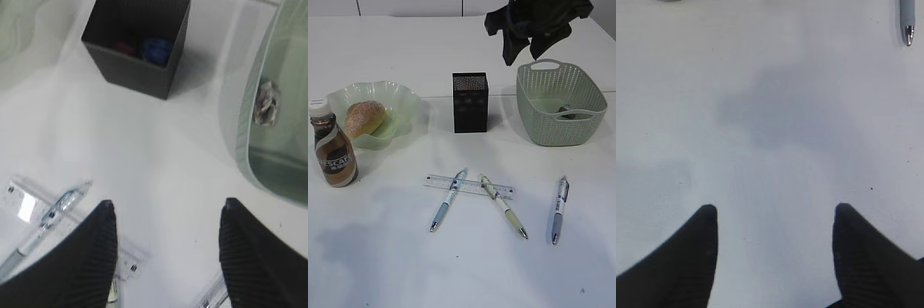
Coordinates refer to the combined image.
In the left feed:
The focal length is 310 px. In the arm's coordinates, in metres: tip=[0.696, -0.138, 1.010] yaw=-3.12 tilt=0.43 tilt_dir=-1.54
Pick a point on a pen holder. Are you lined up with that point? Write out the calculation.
Pen holder: pixel (131, 63)
Where the gripper would land: (164, 166)
Error right in the picture ≈ -0.028 m
Error up in the picture ≈ 0.092 m
Picture right, in the arm's axes = (cos(yaw), sin(yaw)) = (cos(-3.12), sin(-3.12)) = (-1.000, -0.022)
Picture up, in the arm's axes = (-sin(yaw), cos(yaw)) = (0.022, -1.000)
Move = error right · picture right + error up · picture up = -0.028 · (-1.000, -0.022) + 0.092 · (0.022, -1.000) = (0.030, -0.091) m
Goal = tip + move = (0.696, -0.138) + (0.030, -0.091) = (0.726, -0.229) m
Distance to move = √(0.030² + (-0.091)²) = 0.096 m
Lined up (within 0.02 m)? 0.096 ≥ 0.02, so no
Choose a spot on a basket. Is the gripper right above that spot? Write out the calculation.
Basket: pixel (240, 146)
Where the gripper would land: (164, 166)
Error right in the picture ≈ 0.068 m
Error up in the picture ≈ 0.023 m
Picture right, in the arm's axes = (cos(yaw), sin(yaw)) = (cos(-3.12), sin(-3.12)) = (-1.000, -0.022)
Picture up, in the arm's axes = (-sin(yaw), cos(yaw)) = (0.022, -1.000)
Move = error right · picture right + error up · picture up = 0.068 · (-1.000, -0.022) + 0.023 · (0.022, -1.000) = (-0.067, -0.024) m
Goal = tip + move = (0.696, -0.138) + (-0.067, -0.024) = (0.629, -0.162) m
Distance to move = √((-0.067)² + (-0.024)²) = 0.071 m
Lined up (within 0.02 m)? 0.071 ≥ 0.02, so no
